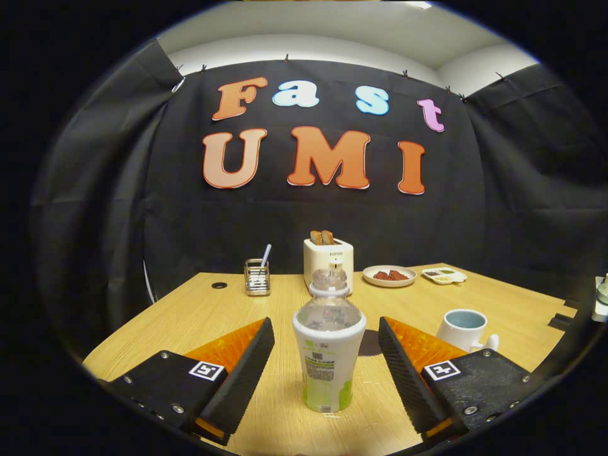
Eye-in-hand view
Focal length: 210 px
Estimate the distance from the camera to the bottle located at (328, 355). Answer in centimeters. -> Looks like 12.5 cm.
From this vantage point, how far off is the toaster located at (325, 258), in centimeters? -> It's about 50.7 cm away.
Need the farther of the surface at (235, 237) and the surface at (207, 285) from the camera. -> Looks like the surface at (235, 237).
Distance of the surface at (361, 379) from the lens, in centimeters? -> The camera is 20.3 cm from the surface at (361, 379).
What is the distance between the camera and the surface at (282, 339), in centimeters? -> It's about 31.8 cm away.
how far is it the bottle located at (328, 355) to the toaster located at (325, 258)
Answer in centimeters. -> It's about 38.5 cm.
